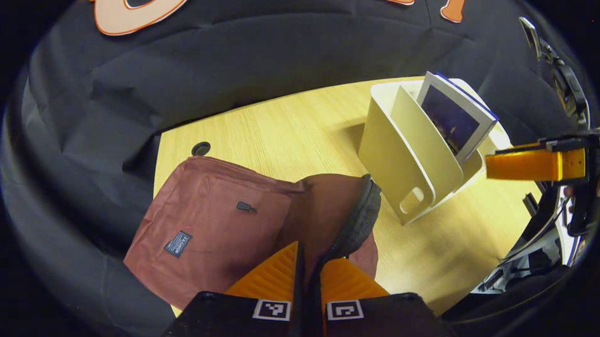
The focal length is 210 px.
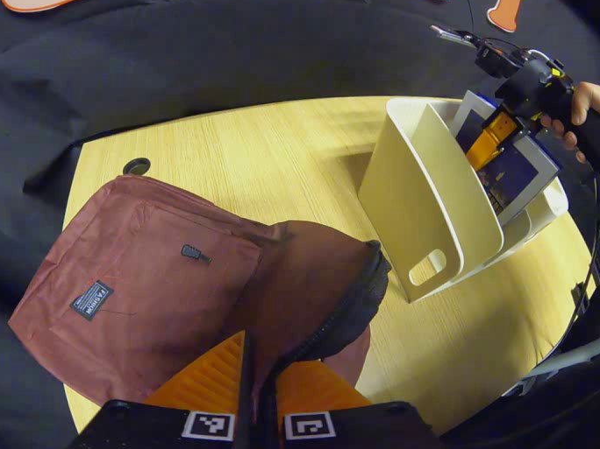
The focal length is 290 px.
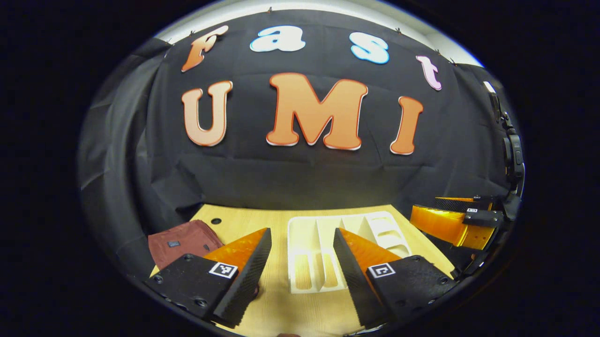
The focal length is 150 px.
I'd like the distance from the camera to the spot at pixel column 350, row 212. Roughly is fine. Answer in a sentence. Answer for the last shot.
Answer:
The depth of the spot at pixel column 350, row 212 is 30 inches.
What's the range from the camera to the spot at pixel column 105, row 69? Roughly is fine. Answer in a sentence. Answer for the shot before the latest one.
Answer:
The photo places the spot at pixel column 105, row 69 at a depth of 13 inches.
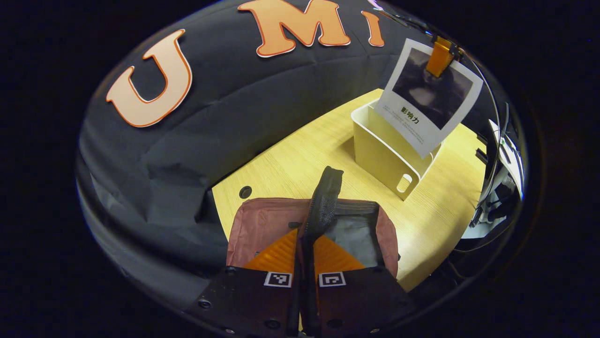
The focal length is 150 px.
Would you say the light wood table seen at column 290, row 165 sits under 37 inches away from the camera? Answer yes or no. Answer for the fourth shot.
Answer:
Yes
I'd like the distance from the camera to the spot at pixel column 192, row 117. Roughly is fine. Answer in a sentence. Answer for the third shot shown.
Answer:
The spot at pixel column 192, row 117 has a depth from the camera of 20 inches.
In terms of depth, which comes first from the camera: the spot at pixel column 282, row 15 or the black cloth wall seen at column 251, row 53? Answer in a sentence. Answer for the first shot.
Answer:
Comparing how far the spot at pixel column 282, row 15 and the black cloth wall seen at column 251, row 53 are from the camera, the nearer is the spot at pixel column 282, row 15.
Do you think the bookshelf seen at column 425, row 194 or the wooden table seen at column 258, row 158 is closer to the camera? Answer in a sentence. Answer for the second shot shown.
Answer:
In the comparison between the bookshelf seen at column 425, row 194 and the wooden table seen at column 258, row 158, the closer to the camera is the bookshelf.
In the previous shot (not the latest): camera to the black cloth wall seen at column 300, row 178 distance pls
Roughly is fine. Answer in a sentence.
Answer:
In camera coordinates, the black cloth wall seen at column 300, row 178 has a depth of 27 inches.
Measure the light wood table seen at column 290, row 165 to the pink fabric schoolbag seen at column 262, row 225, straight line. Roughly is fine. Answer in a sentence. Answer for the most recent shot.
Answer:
The direct distance between the light wood table seen at column 290, row 165 and the pink fabric schoolbag seen at column 262, row 225 works out to 11 inches.
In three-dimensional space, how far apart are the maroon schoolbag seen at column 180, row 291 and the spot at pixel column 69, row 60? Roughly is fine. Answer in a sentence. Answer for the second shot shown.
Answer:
Measured point to point, the maroon schoolbag seen at column 180, row 291 and the spot at pixel column 69, row 60 are 19 inches apart.
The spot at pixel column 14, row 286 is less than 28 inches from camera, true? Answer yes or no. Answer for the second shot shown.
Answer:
Yes
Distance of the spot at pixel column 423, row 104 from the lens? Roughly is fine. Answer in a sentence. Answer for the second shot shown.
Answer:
The spot at pixel column 423, row 104 sits 14 inches from the camera.
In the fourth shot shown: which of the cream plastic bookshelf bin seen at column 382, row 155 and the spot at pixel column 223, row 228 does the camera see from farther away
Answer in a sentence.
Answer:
Comparing the spot at pixel column 223, row 228 and the cream plastic bookshelf bin seen at column 382, row 155, the more distant object is the spot at pixel column 223, row 228.
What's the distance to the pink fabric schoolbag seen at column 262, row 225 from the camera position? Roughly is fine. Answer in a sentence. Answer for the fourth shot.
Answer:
The estimated depth of the pink fabric schoolbag seen at column 262, row 225 from the camera is 14 inches.
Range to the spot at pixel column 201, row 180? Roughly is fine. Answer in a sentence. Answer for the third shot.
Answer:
The spot at pixel column 201, row 180 has a depth from the camera of 26 inches.
